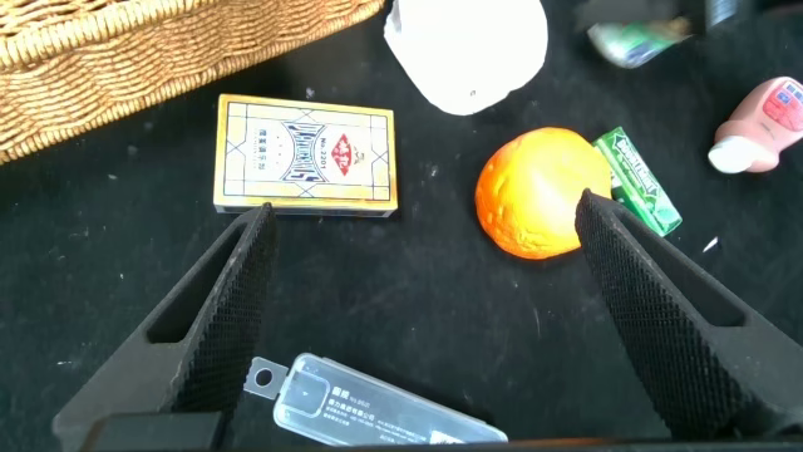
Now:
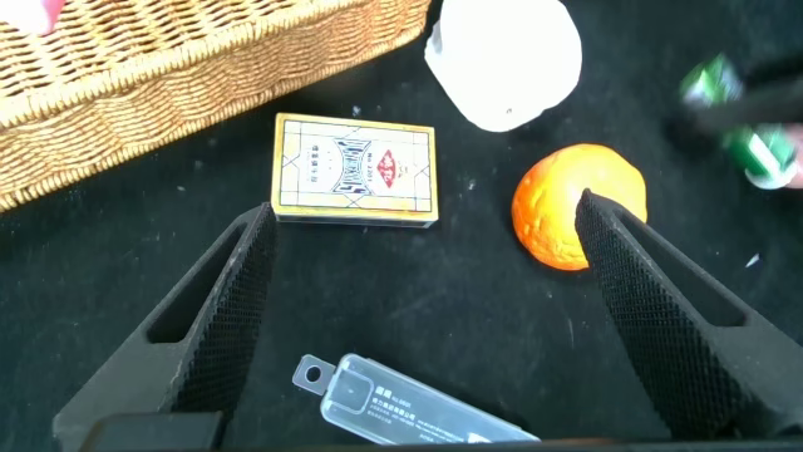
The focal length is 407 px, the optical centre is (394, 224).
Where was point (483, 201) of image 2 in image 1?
[446, 188]
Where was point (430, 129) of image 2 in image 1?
[389, 113]
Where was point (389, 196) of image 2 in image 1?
[345, 184]
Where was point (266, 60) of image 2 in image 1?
[204, 35]
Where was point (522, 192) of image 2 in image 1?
[485, 179]
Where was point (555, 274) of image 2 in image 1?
[520, 263]
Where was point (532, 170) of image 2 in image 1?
[496, 155]
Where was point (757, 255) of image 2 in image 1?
[716, 238]
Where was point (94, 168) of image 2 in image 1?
[5, 156]
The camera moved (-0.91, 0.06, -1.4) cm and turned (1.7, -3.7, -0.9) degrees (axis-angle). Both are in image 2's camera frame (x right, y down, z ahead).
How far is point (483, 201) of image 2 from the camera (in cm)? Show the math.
In image 1: (446, 188)
Lens distortion: small
With the camera's turn undone = (446, 188) rotated by (-1.7, 3.7, 0.9) degrees = (473, 201)
Parallax in x = 473 − 483 = -10 px
Pixels from centre = 473 − 394 = 79 px
Depth = (focal length × move right − pixels from centre × move ahead) ÷ parallax = (407 × (-0.91) − 79 × (-1.4)) ÷ (-10) = (-370.37 − (-110.6)) ÷ (-10) = -259.77 ÷ (-10) = 26.0 cm
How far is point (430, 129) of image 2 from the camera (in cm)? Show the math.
In image 1: (389, 113)
Lens distortion: small
With the camera's turn undone = (389, 113) rotated by (-1.7, 3.7, 0.9) degrees = (417, 126)
Parallax in x = 417 − 430 = -13 px
Pixels from centre = 417 − 394 = 23 px
Depth = (focal length × move right − pixels from centre × move ahead) ÷ parallax = (407 × (-0.91) − 23 × (-1.4)) ÷ (-13) = (-370.37 − (-32.2)) ÷ (-13) = -338.17 ÷ (-13) = 26.0 cm
